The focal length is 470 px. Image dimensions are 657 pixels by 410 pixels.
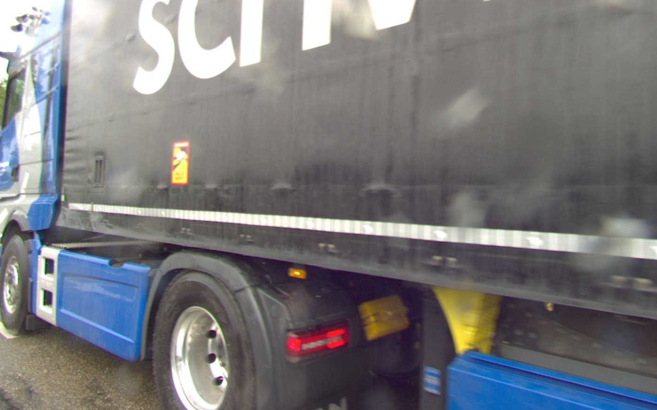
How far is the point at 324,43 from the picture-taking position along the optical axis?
2003 millimetres

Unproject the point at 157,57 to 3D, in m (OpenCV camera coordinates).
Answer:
(-1.09, -0.92, 2.97)

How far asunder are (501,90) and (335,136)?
69 cm

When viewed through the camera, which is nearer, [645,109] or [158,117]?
[645,109]

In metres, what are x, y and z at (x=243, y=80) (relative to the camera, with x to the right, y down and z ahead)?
(-0.44, -0.63, 2.40)

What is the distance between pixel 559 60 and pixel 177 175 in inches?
83.4

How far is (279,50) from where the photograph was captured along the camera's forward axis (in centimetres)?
217

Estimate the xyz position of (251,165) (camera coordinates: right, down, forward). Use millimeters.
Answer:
(-391, -198, 2376)

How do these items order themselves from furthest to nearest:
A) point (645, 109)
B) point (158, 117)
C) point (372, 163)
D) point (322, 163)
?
point (158, 117) → point (322, 163) → point (372, 163) → point (645, 109)

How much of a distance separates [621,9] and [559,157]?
1.39ft

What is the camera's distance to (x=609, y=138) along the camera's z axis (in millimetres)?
1262

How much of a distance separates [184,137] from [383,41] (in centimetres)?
144

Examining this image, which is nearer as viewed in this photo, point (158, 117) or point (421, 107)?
point (421, 107)

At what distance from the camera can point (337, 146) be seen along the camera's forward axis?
191 cm

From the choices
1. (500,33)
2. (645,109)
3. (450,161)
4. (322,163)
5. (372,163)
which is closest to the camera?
(645,109)

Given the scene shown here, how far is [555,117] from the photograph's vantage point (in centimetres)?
137

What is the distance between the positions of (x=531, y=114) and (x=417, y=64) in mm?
450

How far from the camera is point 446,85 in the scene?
5.24 ft

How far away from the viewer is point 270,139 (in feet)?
7.01

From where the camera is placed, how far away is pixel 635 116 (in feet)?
3.99

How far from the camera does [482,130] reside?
1523 mm

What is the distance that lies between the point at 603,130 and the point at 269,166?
57.1 inches
